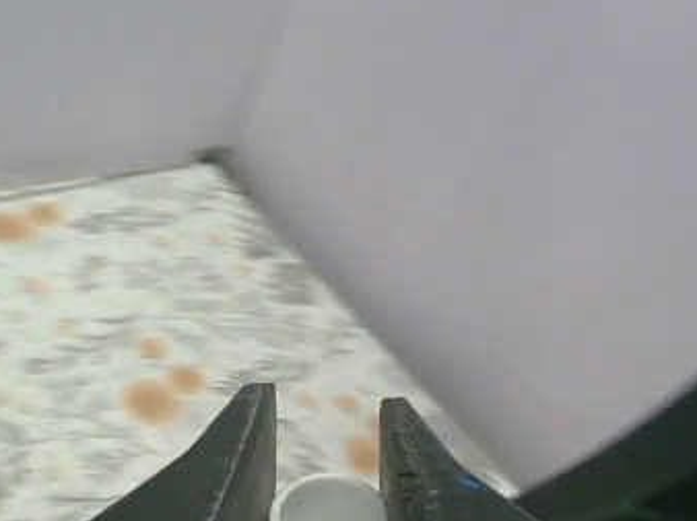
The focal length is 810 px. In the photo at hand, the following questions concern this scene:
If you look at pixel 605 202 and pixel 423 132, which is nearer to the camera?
pixel 605 202

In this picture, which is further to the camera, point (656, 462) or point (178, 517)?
point (656, 462)

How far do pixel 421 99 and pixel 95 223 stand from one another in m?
0.31

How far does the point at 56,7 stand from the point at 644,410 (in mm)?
568

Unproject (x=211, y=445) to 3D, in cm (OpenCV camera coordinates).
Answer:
(-1.9, 2.6, 11.2)

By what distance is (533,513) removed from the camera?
15.6 cm

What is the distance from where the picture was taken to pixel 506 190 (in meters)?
0.70

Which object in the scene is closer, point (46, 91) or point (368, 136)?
point (46, 91)

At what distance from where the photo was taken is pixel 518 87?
2.227ft

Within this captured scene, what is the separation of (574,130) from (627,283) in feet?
0.42

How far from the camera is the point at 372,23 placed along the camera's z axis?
2.491 feet

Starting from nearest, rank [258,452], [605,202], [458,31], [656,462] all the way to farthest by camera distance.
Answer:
[258,452] → [656,462] → [605,202] → [458,31]

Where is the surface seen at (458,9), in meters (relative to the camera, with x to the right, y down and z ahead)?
(0.093, -0.212, 0.700)

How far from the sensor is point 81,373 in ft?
1.96

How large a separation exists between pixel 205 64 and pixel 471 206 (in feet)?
0.97

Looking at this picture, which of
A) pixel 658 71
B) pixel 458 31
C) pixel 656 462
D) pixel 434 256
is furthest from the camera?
pixel 434 256

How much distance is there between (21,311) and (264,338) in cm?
20.6

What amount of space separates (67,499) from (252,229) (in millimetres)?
371

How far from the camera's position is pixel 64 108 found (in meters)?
0.71

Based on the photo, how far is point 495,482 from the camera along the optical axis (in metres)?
0.73

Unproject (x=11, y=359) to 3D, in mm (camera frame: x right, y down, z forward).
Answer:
(-245, 72, 580)

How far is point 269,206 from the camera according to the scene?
886 mm

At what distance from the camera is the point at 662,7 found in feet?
1.96
